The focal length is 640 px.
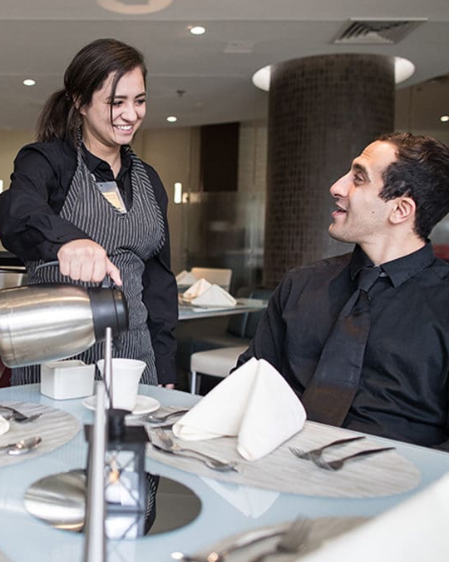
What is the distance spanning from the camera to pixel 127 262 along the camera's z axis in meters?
1.60

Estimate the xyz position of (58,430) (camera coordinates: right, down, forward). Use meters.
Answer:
(-0.26, 0.24, 1.01)

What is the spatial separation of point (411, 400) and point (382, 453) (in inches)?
17.2

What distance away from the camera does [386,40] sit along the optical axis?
6205 mm

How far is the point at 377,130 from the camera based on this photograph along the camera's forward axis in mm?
6805

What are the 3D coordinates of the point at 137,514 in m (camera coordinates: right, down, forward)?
(-0.09, 0.25, 0.70)

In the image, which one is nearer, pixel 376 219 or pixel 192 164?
pixel 376 219

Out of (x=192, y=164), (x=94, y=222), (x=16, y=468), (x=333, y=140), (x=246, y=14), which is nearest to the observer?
(x=16, y=468)

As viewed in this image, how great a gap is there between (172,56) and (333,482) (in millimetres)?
6413

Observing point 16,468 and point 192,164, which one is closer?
point 16,468

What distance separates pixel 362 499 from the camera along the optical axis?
0.78 meters

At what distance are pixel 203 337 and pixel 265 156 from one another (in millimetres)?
6672

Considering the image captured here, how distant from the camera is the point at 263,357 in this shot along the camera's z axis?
1638mm

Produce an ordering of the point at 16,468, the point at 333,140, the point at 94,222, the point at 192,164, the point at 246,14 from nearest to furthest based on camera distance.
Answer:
1. the point at 16,468
2. the point at 94,222
3. the point at 246,14
4. the point at 333,140
5. the point at 192,164

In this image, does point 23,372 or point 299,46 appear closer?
point 23,372

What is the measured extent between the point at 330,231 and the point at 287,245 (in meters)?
5.46

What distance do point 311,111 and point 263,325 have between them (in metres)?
5.51

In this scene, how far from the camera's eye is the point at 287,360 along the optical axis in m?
1.58

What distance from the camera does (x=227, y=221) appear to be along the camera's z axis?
35.6ft

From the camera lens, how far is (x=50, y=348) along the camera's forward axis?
852mm

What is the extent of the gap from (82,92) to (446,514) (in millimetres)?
1364

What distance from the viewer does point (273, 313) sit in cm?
167

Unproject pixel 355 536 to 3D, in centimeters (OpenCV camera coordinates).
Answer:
(8, 16, 41)
